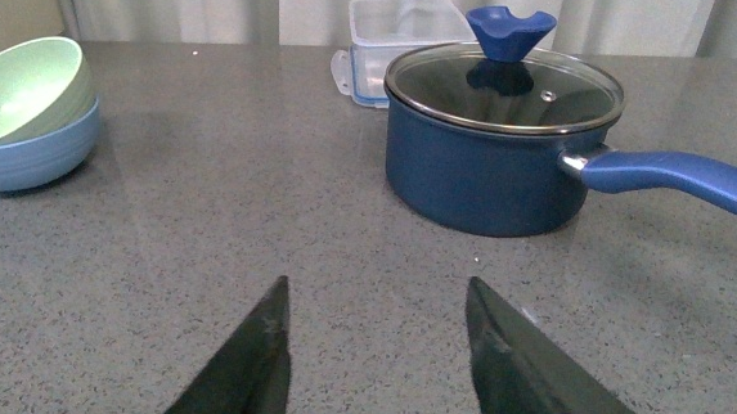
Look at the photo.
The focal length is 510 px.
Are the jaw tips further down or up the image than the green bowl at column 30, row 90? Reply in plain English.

In the image, the jaw tips appear further down.

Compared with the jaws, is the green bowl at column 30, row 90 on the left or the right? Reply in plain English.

Left for the green bowl at column 30, row 90.

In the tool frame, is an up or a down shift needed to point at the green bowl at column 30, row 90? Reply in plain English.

Shift down.

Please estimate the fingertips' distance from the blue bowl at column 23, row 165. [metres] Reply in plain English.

The blue bowl at column 23, row 165 is 0.355 metres away.

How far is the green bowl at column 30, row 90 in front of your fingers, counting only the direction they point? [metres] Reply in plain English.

Around 0.348 metres forward.

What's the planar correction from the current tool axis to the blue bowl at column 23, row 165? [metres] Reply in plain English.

The gripper should go 0.229 metres left and 0.110 metres down.

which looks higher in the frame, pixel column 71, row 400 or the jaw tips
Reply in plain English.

The jaw tips are higher in the frame.

